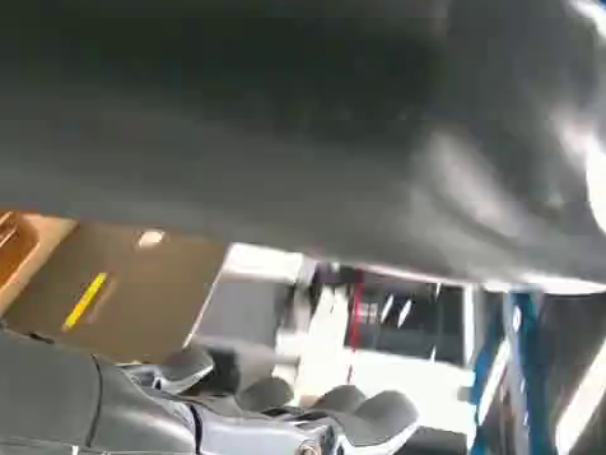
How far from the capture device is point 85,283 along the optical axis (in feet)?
1.882

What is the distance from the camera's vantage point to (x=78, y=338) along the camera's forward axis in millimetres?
504

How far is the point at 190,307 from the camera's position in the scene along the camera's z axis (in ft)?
1.616

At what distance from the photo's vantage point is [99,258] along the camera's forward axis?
1.989 ft

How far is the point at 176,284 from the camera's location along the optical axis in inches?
20.74
